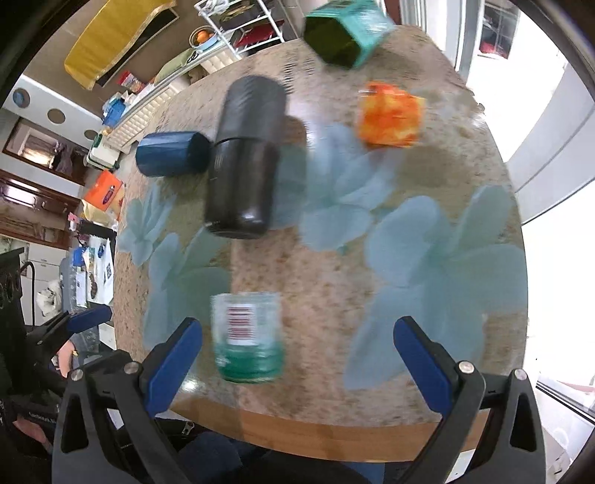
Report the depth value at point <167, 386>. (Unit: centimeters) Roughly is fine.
The depth is 7 centimetres.

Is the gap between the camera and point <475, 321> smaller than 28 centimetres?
Yes.

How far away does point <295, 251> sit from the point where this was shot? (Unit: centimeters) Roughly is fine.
That's 23 centimetres.

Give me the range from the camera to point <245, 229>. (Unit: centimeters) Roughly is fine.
That's 20 centimetres.

